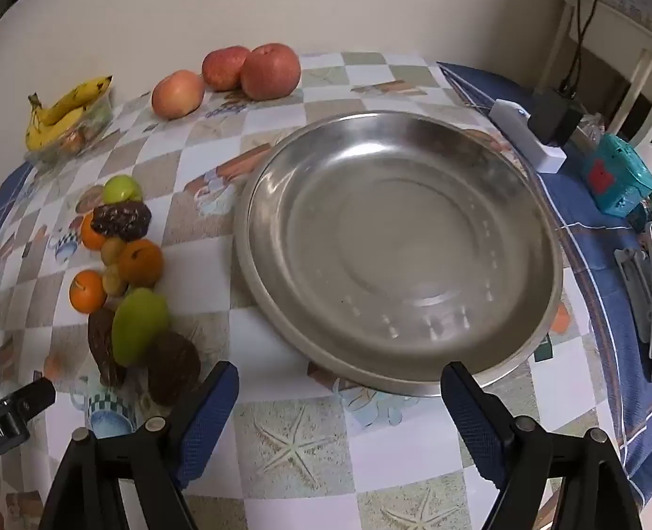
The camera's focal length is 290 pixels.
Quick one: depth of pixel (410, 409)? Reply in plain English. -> Pixel (410, 409) lies at roughly 5.8in from the camera.
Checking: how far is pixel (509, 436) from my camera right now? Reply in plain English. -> From where the picture was taken, pixel (509, 436) is about 2.2in away.
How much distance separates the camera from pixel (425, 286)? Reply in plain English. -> Measured from the camera, pixel (425, 286) is 7.4in away.
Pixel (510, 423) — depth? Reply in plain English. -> Along the camera's viewing axis, pixel (510, 423) is 2.4in out.
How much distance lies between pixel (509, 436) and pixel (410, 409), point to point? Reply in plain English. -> The distance of pixel (509, 436) from pixel (410, 409) is about 3.8in.
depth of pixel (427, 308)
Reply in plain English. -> The z-distance from the camera to pixel (427, 308) is 7.1in.
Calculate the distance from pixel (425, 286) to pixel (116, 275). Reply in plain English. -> distance from pixel (425, 286) to pixel (116, 275) is roughly 8.9in
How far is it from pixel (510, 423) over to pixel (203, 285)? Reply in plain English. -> Between pixel (510, 423) and pixel (203, 285), the distance is 7.6in.
